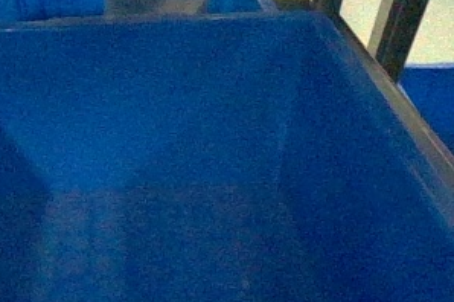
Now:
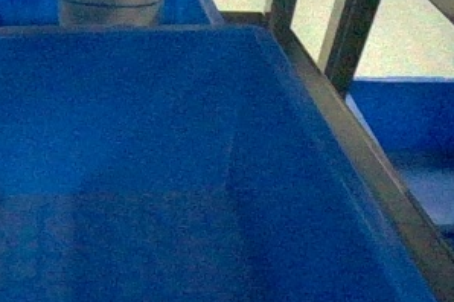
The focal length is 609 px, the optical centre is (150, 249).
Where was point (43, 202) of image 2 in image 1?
[92, 196]
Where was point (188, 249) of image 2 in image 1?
[241, 243]
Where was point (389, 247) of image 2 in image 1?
out of view
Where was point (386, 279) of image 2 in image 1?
out of view
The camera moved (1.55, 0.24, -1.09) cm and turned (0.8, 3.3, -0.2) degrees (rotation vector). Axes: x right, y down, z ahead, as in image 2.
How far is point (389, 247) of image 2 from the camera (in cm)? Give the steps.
Same point in image 1: out of view, so can't triangulate
Depth by eye ≈ 31.8 cm
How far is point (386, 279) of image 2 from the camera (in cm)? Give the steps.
Same point in image 1: out of view, so can't triangulate
Depth by eye ≈ 30.5 cm
